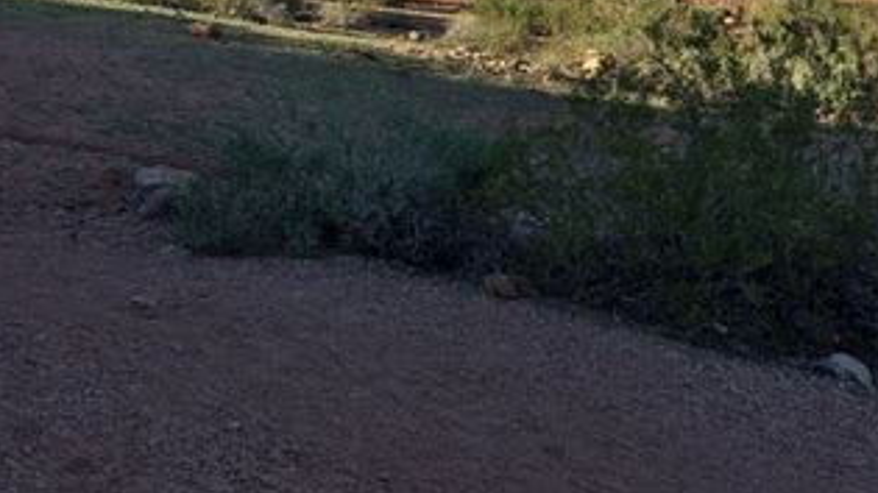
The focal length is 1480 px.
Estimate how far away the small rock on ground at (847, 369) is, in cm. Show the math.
Edge pixels: (822, 360), (873, 388)
True span: about 33.4 cm
Span in pixels = sqrt((873 - 822)^2 + (388 - 360)^2) = 58 px
Depth = focal length * true span / span in pixels = 1480 * 33.4 / 58 = 852.3 cm
